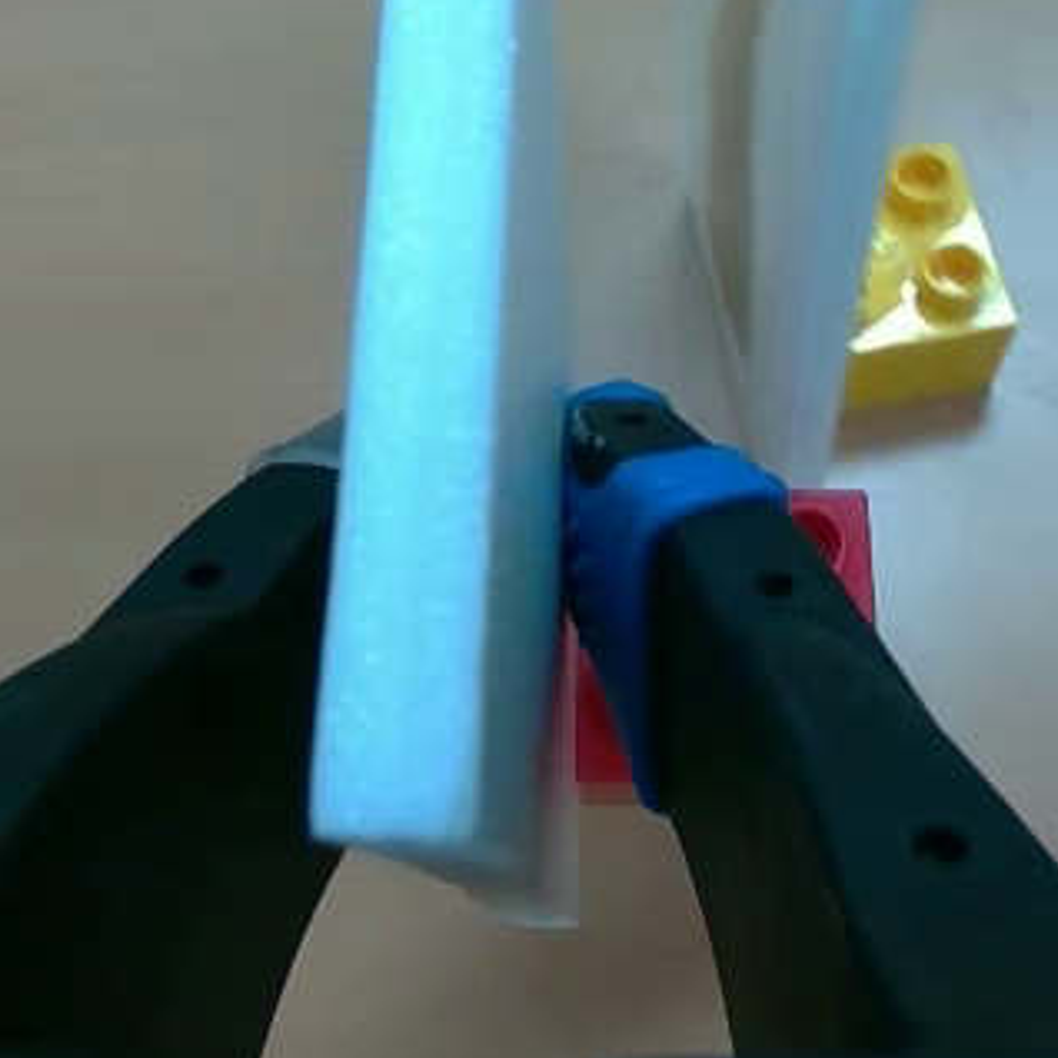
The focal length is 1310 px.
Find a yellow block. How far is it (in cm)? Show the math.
Pixel: (933, 317)
Endpoints: (921, 397), (964, 171)
Apparent size = √((964 - 921)² + (397 - 171)²) = 230 px
Physical size ≈ 3.5 cm
Depth = focal length × physical size / apparent size = 1310 × 3.5 / 230 = 19.9 cm
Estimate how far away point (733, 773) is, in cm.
8.5
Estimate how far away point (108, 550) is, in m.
0.204
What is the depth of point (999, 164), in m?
0.226
